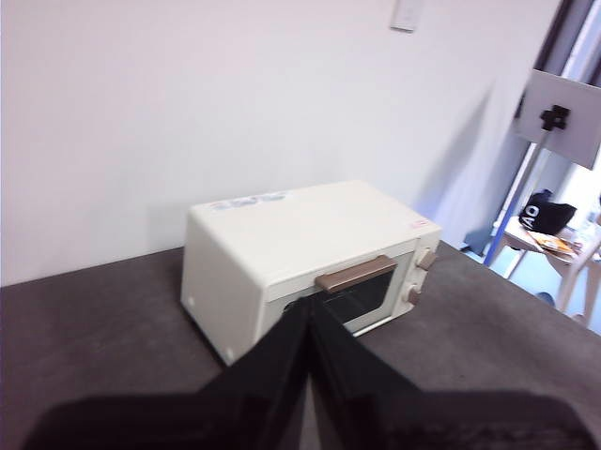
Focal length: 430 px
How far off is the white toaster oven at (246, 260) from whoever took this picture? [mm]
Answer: About 525 mm.
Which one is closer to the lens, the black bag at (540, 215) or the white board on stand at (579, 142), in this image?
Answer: The white board on stand.
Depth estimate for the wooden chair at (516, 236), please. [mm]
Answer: About 1977 mm.
